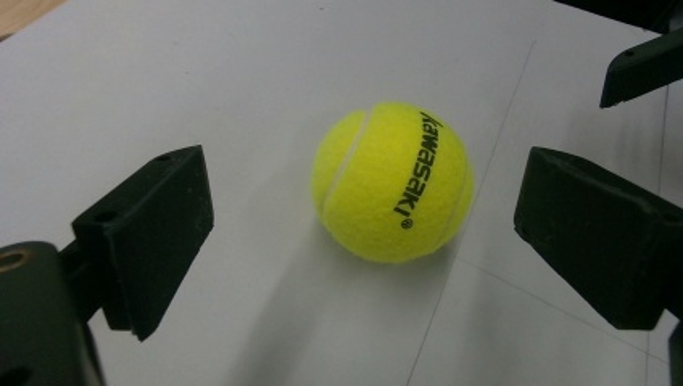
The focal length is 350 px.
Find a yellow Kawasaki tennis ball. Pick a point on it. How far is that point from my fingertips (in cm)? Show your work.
Where the fingertips would meet: at (356, 177), depth ≈ 10.8 cm
Yellow Kawasaki tennis ball: at (392, 180), depth ≈ 11.9 cm
Ahead = object depth - fingertip depth = 11.9 - 10.8 = 1.1 cm
Right of the fingertips ≈ 1.3 cm
Down from the fingertips ≈ 0.1 cm
Straight-line distance = √(ahead² + right² + down²) = √(1.1² + 1.3² + 0.1²) = 1.7 cm
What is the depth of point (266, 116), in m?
0.20
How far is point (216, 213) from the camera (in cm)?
17.3
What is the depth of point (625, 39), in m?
0.27
